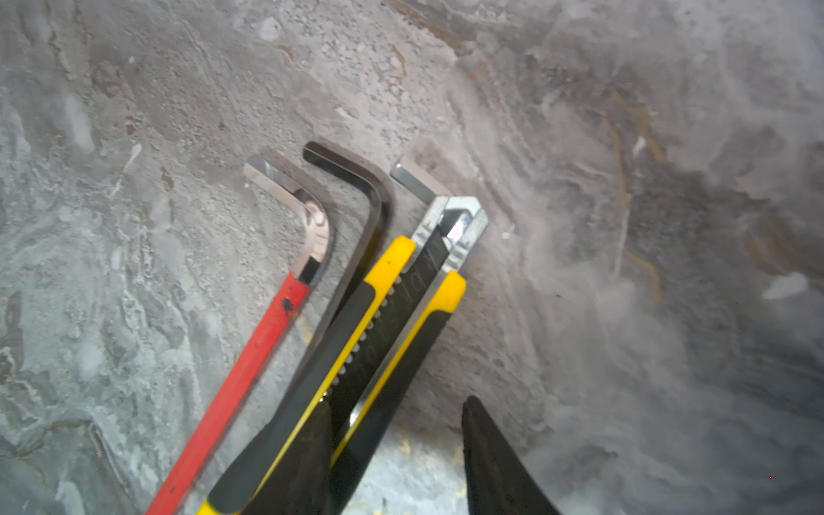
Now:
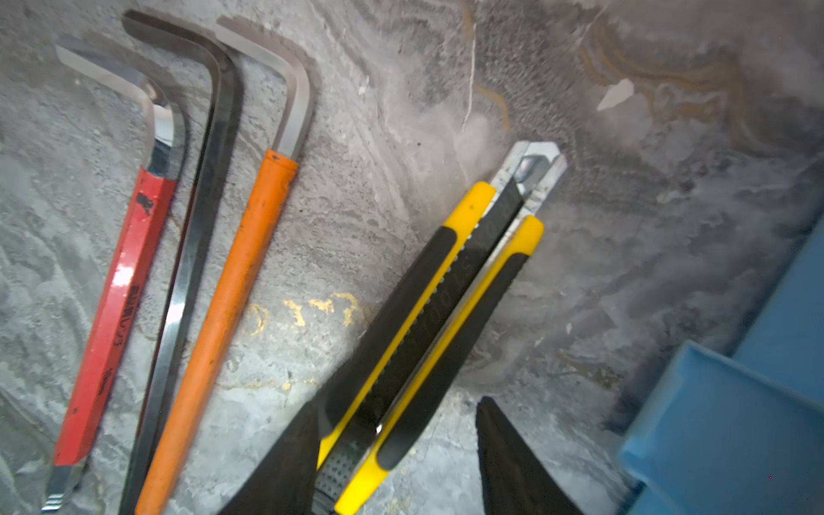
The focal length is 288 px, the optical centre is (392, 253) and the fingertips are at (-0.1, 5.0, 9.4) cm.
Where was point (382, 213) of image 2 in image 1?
[510, 356]
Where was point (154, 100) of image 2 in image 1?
[316, 219]
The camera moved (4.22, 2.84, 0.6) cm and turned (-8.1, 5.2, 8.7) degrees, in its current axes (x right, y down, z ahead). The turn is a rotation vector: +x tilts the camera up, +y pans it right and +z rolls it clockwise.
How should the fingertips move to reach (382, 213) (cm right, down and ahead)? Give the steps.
Same point in image 1: (510, 356)
Lens distortion: small
Corrected for the turn = (510, 356) rotated by (8.1, -5.2, -8.7) degrees = (487, 294)
Shift in x = 487 - 382 = 105 px
Pixels from centre = 487 - 392 = 95 px
Depth = (focal length * move right - pixels from centre * move ahead) / shift = (288 * 4.22 - 95 * 0.6) / 105 = (1215.36 - 57) / 105 = 1158.36 / 105 = 11.0 cm
Right of the camera = (x - centre x) * depth / focal length = (382 - 392) * 11.0 / 288 = -0.4 cm
Down from the camera = (y - centre y) * depth / focal length = (213 - 253) * 11.0 / 288 = -1.5 cm
Offset = (right, down, depth) - fingertips = (-0.4, -1.5, 11.0) - (-0.1, 5.0, 9.4) = (-0.3, -6.5, 1.6) cm
Is that point where the fingertips would close? no
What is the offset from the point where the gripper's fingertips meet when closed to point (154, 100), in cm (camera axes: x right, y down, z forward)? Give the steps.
Same point in image 1: (316, 219)
Lens distortion: small
Corrected for the turn = (316, 219) rotated by (8.1, -5.2, -8.7) degrees = (277, 190)
Shift in x = 277 - 154 = 123 px
Pixels from centre = 277 - 392 = -115 px
Depth = (focal length * move right - pixels from centre * move ahead) / shift = (288 * 4.22 - (-115) * 0.6) / 123 = (1215.36 - (-69)) / 123 = 1284.36 / 123 = 10.4 cm
Right of the camera ≈ -8.6 cm
Down from the camera ≈ -5.2 cm
Offset = (right, down, depth) - fingertips = (-8.6, -5.2, 10.4) - (-0.1, 5.0, 9.4) = (-8.5, -10.2, 1.0) cm
Is that point where the fingertips would close? no
